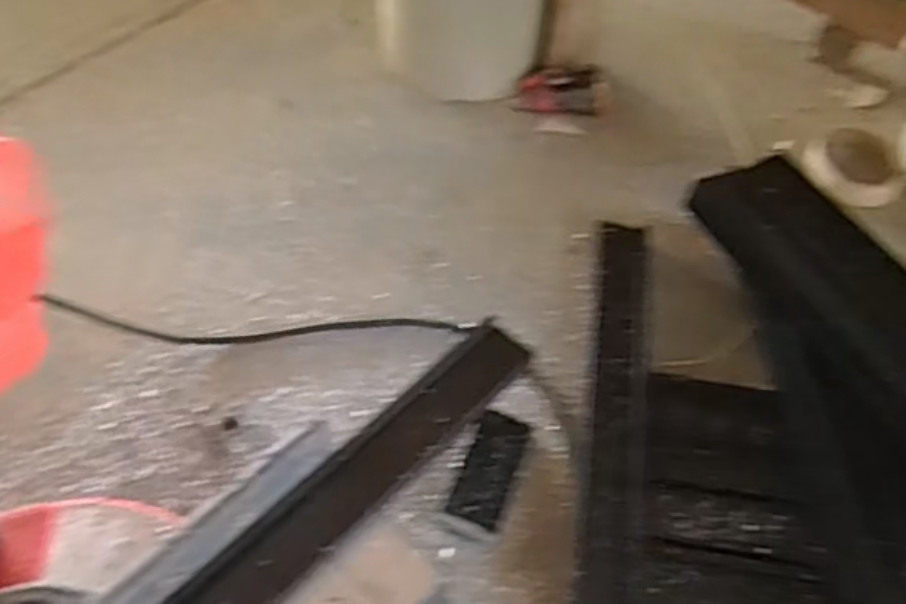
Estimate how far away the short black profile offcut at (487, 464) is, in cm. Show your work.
Edges: (509, 415), (469, 523)
True span ≈ 8.5 cm
Apparent span = √((509 − 469)² + (523 − 415)²) = 115 px
Focal length ≈ 870 px
Distance = focal length × true span / apparent span = 870 × 8.5 / 115 = 64.3 cm
